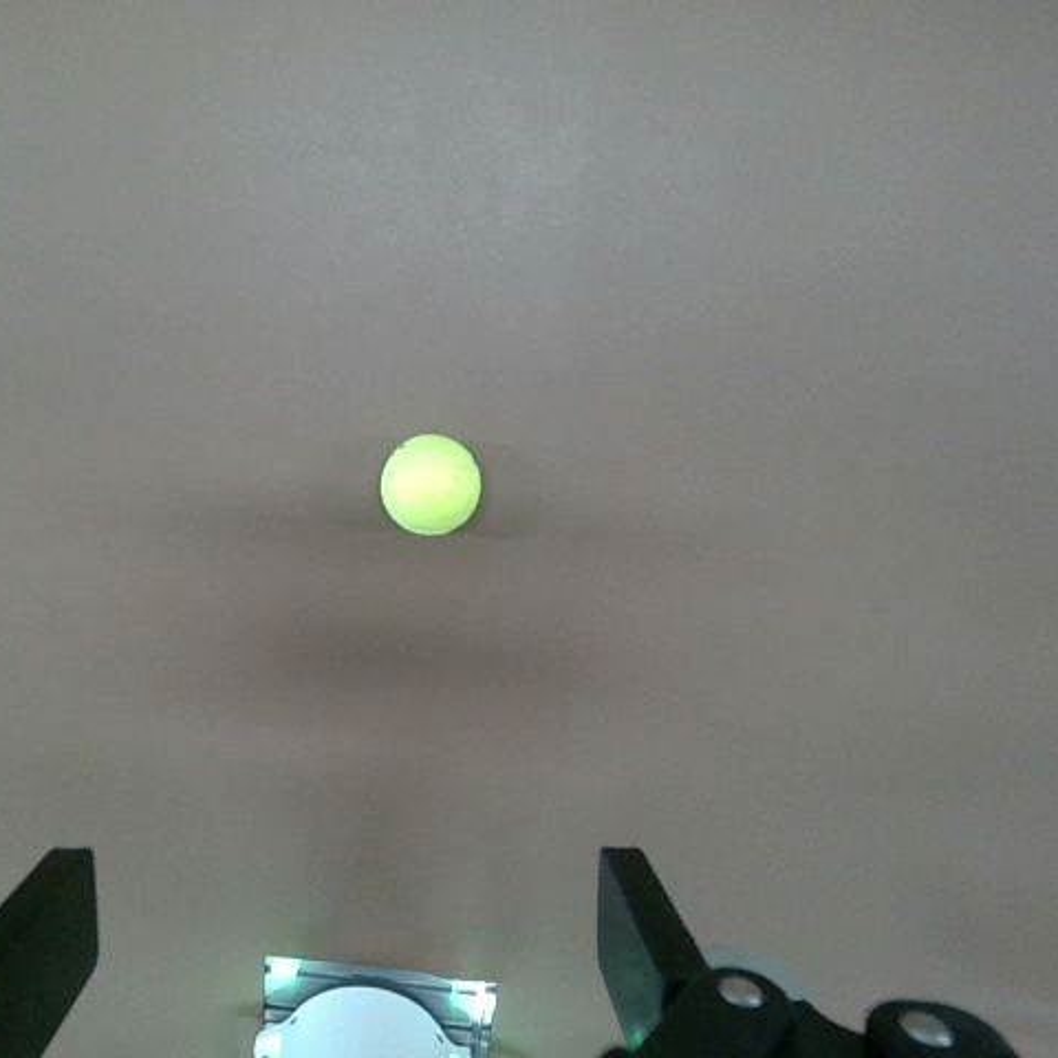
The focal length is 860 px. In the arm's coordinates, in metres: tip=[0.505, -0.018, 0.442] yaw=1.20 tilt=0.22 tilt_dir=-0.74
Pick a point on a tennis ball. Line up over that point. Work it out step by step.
Tennis ball: pixel (430, 488)
Spot straight below the gripper: (435, 457)
Gap right in the image ~ -0.003 m
Gap up in the image ~ -0.019 m
Image right, in the arm's axes = (cos(yaw), sin(yaw)) = (cos(1.20), sin(1.20)) = (0.362, 0.932)
Image up, in the arm's axes = (-sin(yaw), cos(yaw)) = (-0.932, 0.362)
Move = gap right * image right + gap up * image up = -0.003 * (0.362, 0.932) + (-0.019) * (-0.932, 0.362) = (0.017, -0.010) m
Goal = tip + move = (0.505, -0.018) + (0.017, -0.010) = (0.522, -0.028) m
Distance to move = sqrt(0.017**2 + (-0.010)**2) = 0.01972 m
Already lined up (within 0.02 m)? 0.01972 < 0.02, so yes
